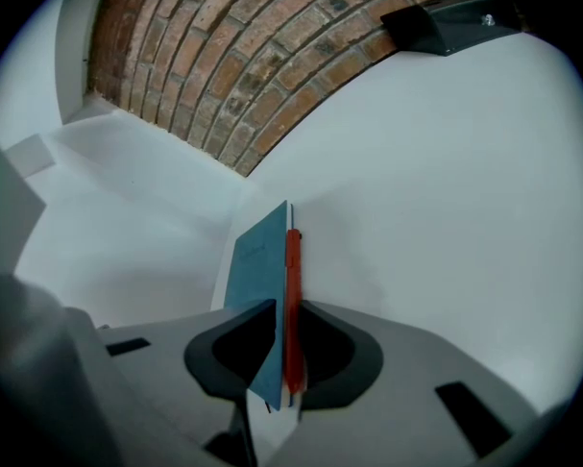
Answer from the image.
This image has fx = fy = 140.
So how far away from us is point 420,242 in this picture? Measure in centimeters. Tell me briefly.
The camera is 7.2 cm from point 420,242.
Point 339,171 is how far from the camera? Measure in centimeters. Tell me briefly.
14.7 cm.
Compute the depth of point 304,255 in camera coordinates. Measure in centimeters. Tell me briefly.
It's about 14.1 cm away.
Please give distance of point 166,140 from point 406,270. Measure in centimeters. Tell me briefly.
Somewhere around 58.7 cm.
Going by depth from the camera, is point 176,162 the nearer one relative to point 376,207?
no
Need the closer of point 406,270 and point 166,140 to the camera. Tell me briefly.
Point 406,270, by the look of it.
